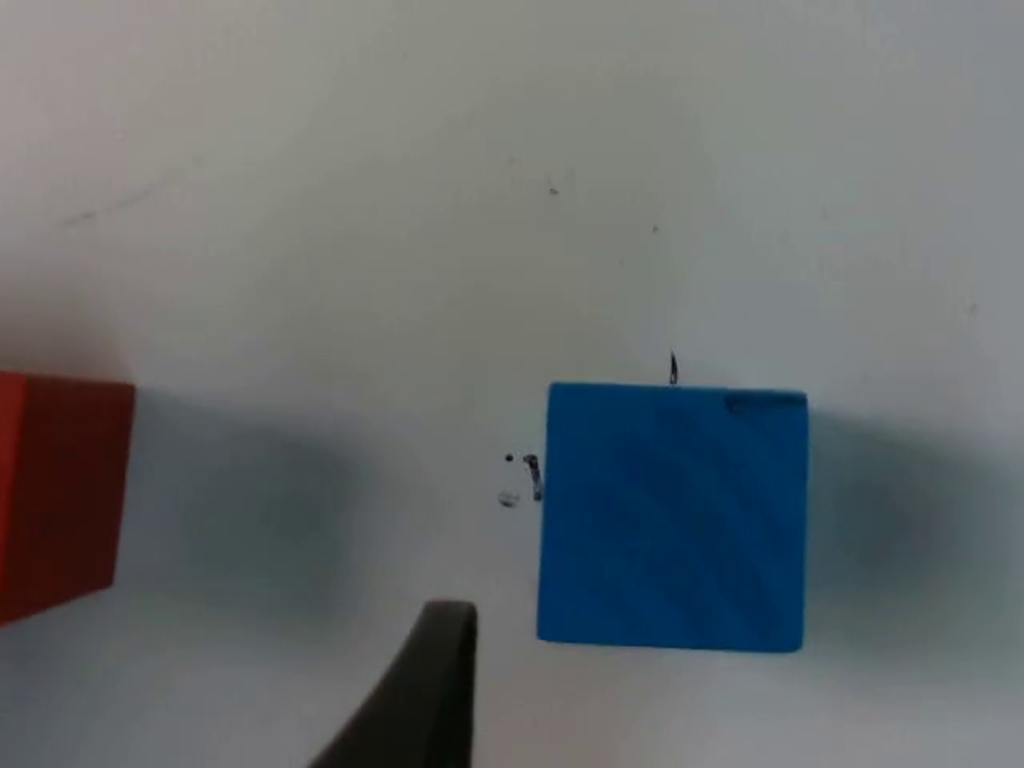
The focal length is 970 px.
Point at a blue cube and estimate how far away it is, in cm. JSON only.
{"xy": [672, 514], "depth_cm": 18.5}
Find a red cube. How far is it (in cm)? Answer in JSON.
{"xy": [56, 492], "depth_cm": 20.8}
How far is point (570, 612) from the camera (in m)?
0.184
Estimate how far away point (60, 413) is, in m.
0.207
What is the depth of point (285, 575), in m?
0.239
